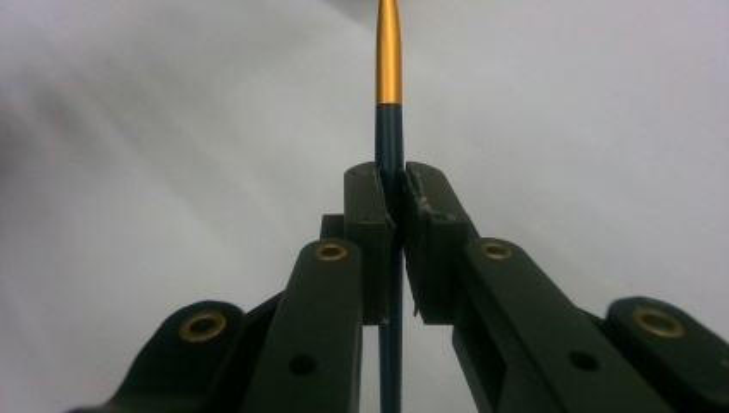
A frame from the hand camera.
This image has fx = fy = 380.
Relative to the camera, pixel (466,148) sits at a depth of 0.194 metres.
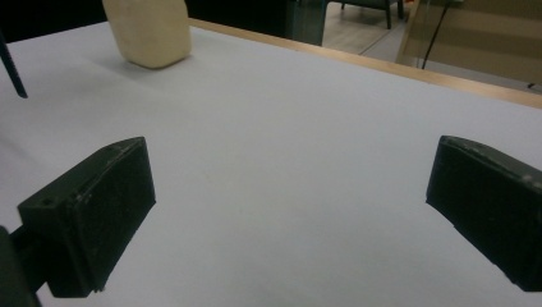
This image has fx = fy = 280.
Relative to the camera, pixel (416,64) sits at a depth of 1.456 metres.
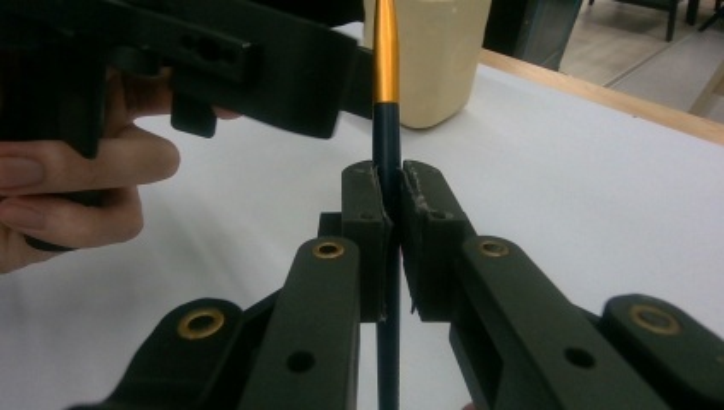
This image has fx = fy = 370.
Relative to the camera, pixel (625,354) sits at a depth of 0.053 metres.
